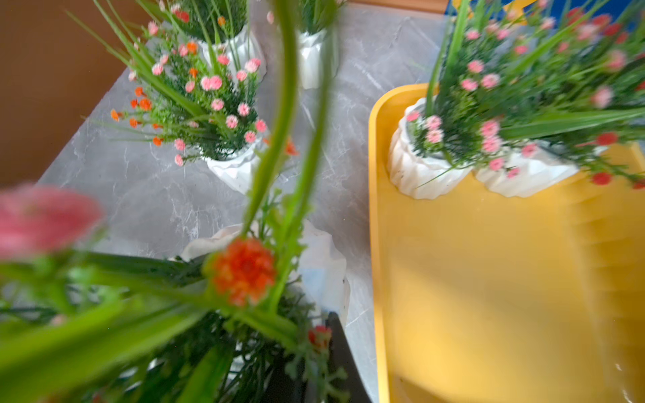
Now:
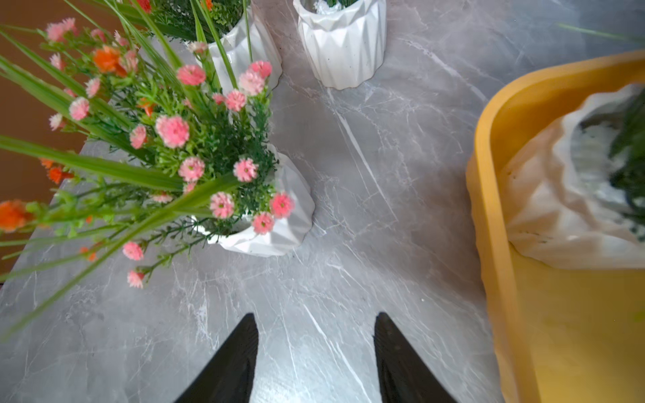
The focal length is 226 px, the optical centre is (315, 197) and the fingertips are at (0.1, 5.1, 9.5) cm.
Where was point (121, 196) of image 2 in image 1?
[176, 117]
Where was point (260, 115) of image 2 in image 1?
[252, 86]
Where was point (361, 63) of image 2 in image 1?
[319, 73]
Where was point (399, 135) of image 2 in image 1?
[341, 122]
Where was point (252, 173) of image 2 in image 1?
[247, 111]
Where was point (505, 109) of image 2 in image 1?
[387, 106]
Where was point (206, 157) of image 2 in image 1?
[223, 102]
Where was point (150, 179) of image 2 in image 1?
[194, 109]
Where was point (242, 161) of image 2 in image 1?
[242, 104]
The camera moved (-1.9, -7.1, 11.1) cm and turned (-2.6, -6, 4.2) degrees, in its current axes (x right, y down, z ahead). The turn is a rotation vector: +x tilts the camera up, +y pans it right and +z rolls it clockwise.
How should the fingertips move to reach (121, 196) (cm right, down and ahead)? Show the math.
Match in image 1: (176, 117)
Lens distortion: small
With the camera's turn undone = (176, 117) rotated by (2.6, 6, -4.2) degrees = (199, 119)
Shift in x = 199 - 121 = 78 px
Pixels from centre = 199 - 315 = -116 px
Depth = (focal length * move right - pixels from centre * move ahead) / shift = (226 * (-1.9) - (-116) * 11.1) / 78 = (-429.4 - (-1287.6)) / 78 = 858.2 / 78 = 11.0 cm
Right of the camera = (x - centre x) * depth / focal length = (121 - 315) * 11.0 / 226 = -9.4 cm
Down from the camera = (y - centre y) * depth / focal length = (196 - 197) * 11.0 / 226 = 0.0 cm
Offset = (right, down, depth) - fingertips = (-9.4, 0.0, 11.0) - (0.1, 5.1, 9.5) = (-9.5, -5.1, 1.5) cm
Between the fingers? no
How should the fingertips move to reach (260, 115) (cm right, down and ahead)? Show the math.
Match in image 1: (252, 86)
Lens distortion: small, but non-square pixels can throw off triangulation
Estimated depth ~ 12.1 cm
Right of the camera ~ -2.9 cm
Down from the camera ~ -4.1 cm
Offset = (right, down, depth) - fingertips = (-2.9, -4.1, 12.1) - (0.1, 5.1, 9.5) = (-3.0, -9.2, 2.6) cm
Between the fingers? no
